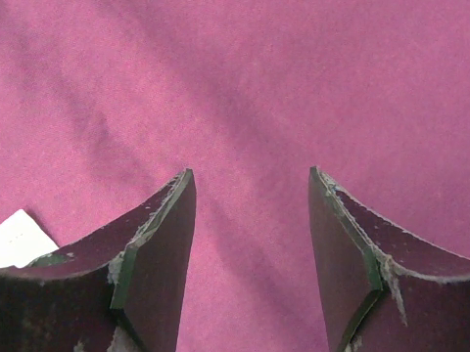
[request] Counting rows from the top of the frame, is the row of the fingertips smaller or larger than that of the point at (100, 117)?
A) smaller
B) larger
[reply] B
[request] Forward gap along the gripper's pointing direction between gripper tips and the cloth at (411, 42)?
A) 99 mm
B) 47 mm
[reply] A
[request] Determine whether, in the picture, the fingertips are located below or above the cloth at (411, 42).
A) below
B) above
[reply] A
